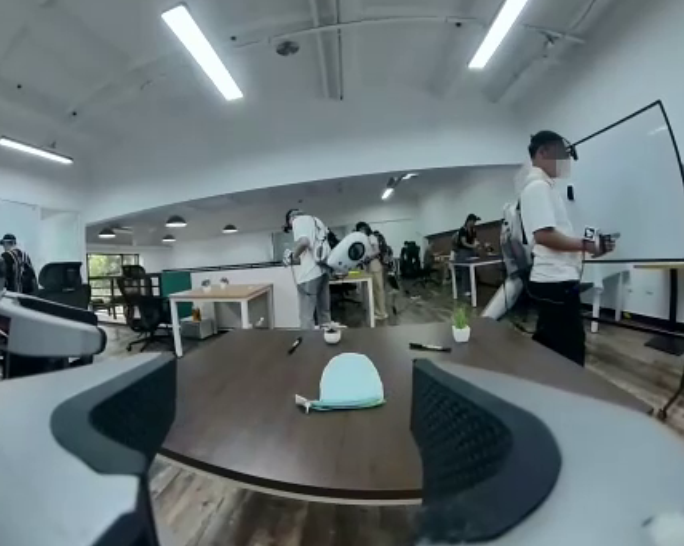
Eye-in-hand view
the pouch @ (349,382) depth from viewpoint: 1.9 feet
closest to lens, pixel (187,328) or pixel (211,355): Pixel (211,355)
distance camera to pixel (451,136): 9.8 feet
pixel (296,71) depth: 8.0 feet
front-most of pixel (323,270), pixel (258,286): Pixel (323,270)
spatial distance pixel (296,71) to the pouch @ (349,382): 11.3 feet
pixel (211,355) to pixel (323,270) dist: 5.2 feet
